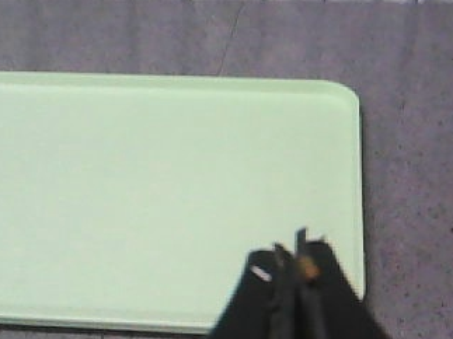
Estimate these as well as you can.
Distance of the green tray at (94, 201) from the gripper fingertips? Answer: 382 millimeters.
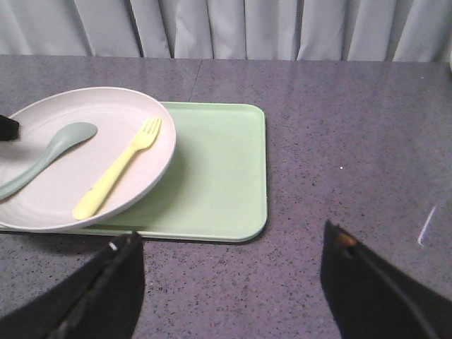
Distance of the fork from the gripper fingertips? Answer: 329 millimeters.
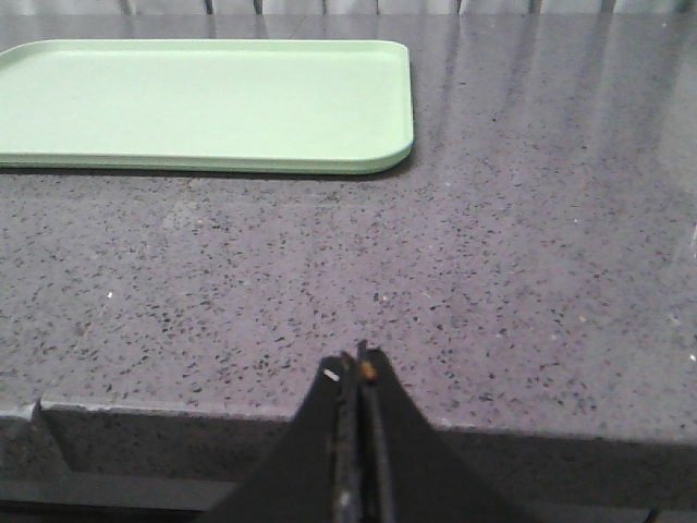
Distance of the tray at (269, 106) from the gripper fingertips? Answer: 326 millimeters.
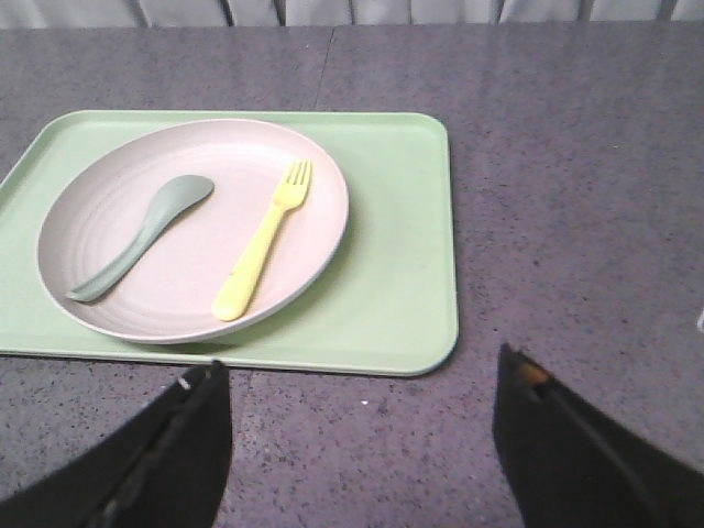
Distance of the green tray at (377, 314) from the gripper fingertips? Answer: 248 millimeters.
